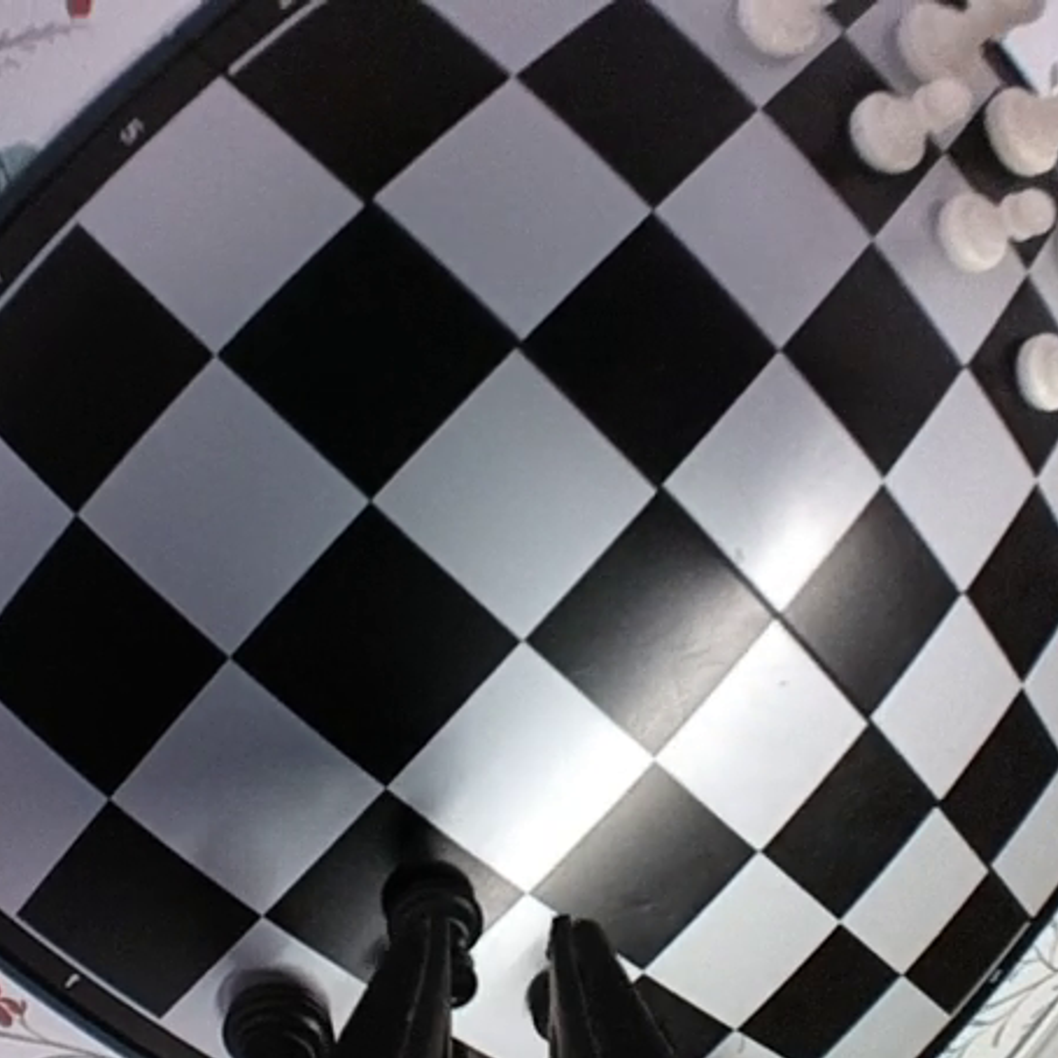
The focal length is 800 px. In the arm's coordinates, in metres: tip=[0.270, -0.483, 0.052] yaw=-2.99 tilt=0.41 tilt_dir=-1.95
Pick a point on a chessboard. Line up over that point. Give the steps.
Chessboard: at (450, 436)
Where the gripper would land: (462, 850)
Error right in the picture ≈ -0.001 m
Error up in the picture ≈ 0.066 m
Picture right, in the arm's axes = (cos(yaw), sin(yaw)) = (cos(-2.99), sin(-2.99)) = (-0.989, -0.151)
Picture up, in the arm's axes = (-sin(yaw), cos(yaw)) = (0.151, -0.989)
Move = error right × picture right + error up × picture up = -0.001 × (-0.989, -0.151) + 0.066 × (0.151, -0.989) = (0.011, -0.065) m
Goal = tip + move = (0.270, -0.483) + (0.011, -0.065) = (0.281, -0.548) m
Length of the move = √(0.011² + (-0.065)²) = 0.066 m
Lined up before the move (within 0.02 m)? 0.066 ≥ 0.02, so no
